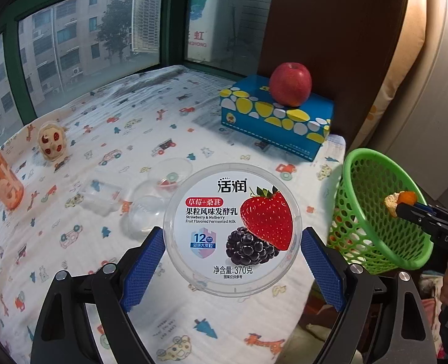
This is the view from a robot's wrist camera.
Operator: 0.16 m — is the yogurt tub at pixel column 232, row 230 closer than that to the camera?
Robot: yes
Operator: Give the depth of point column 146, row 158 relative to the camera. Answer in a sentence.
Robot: From where the picture was taken, point column 146, row 158 is about 0.336 m away.
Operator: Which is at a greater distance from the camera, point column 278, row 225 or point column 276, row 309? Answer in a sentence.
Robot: Of the two, point column 278, row 225 and point column 276, row 309, the farther is point column 276, row 309.
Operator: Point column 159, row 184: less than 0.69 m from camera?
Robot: yes
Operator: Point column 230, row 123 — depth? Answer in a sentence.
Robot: Point column 230, row 123 lies at roughly 0.402 m from the camera.
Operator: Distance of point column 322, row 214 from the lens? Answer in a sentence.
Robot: The depth of point column 322, row 214 is 0.272 m.
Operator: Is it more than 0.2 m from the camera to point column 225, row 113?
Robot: yes
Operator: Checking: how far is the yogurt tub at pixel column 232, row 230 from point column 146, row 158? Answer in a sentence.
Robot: The distance from the yogurt tub at pixel column 232, row 230 to point column 146, row 158 is 0.281 m.
